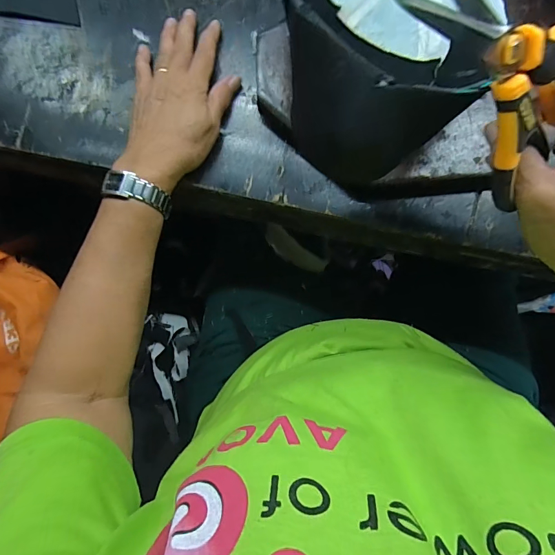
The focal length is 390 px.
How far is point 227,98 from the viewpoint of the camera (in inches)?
14.09

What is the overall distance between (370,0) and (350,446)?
0.363 m

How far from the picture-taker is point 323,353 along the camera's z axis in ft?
1.211

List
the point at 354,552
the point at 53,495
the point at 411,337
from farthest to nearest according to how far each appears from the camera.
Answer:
the point at 411,337, the point at 53,495, the point at 354,552

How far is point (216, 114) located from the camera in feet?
1.143

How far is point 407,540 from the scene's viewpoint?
177 mm

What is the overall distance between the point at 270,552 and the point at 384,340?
238 mm

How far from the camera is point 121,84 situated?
376 mm

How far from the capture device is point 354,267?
42.41 inches

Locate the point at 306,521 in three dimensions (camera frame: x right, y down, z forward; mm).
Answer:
(13, 115, 185)

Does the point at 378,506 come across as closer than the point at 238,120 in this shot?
Yes

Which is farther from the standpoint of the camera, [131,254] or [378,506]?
[131,254]

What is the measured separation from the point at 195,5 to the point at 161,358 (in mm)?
438

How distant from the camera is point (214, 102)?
348 millimetres

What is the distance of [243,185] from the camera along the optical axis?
14.26 inches

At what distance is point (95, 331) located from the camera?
29.7cm

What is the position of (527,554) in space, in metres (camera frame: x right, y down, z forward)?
(0.104, 0.116, 0.171)

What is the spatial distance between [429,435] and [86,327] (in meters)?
0.251

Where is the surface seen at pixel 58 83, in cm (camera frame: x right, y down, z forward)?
(-22.2, -19.6, 37.6)

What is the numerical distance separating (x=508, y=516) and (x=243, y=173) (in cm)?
30.7

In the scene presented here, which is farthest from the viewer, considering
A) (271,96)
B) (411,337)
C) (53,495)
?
(411,337)

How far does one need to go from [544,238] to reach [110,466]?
0.978 feet

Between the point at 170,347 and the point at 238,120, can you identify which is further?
the point at 170,347
